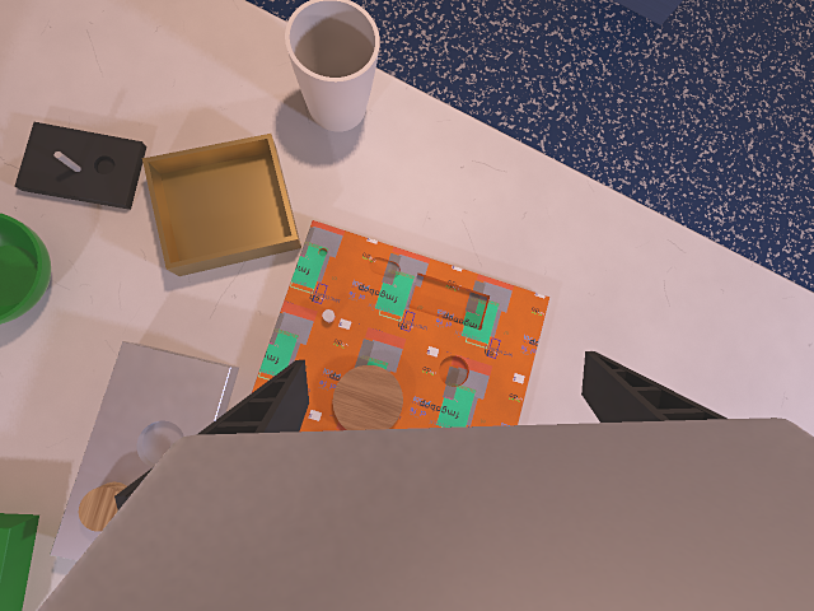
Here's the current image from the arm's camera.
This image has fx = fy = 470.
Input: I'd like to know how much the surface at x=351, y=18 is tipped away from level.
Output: 86 deg
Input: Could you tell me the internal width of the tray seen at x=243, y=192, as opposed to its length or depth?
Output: 0.079 m
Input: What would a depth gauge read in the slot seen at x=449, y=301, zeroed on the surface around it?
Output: 0.008 m
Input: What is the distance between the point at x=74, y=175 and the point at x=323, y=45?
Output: 0.214 m
